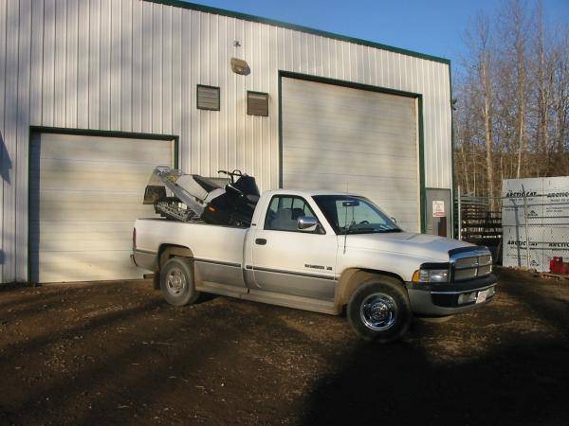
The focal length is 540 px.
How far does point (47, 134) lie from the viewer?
11289 mm

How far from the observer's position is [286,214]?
25.2 ft

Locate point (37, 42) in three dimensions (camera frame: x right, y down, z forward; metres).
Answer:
(-5.04, -3.49, 11.08)

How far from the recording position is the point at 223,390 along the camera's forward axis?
4984 millimetres

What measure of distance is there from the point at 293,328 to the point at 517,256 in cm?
913

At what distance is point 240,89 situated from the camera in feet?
43.5

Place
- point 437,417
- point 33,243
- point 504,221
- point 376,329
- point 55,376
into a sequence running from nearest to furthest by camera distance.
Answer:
point 437,417 < point 55,376 < point 376,329 < point 33,243 < point 504,221

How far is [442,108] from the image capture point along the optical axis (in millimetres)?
17078

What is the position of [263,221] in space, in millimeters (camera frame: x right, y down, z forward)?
(-305, 129, 7770)

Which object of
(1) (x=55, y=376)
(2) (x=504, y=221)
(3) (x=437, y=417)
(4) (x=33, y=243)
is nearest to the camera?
(3) (x=437, y=417)

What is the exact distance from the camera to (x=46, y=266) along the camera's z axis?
36.7ft

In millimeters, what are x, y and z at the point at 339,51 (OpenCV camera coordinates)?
(1490, -4419, 14836)

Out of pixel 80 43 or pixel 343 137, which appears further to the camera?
pixel 343 137

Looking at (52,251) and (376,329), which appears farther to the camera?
(52,251)

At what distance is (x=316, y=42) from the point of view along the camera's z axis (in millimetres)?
14438

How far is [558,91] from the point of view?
1225 inches

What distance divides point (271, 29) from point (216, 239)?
7.53 meters

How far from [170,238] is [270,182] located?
5175mm

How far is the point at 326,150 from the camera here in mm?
14703

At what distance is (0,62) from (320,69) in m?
7.60

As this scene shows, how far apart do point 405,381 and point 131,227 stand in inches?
329

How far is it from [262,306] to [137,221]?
2644mm

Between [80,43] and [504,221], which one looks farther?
[504,221]
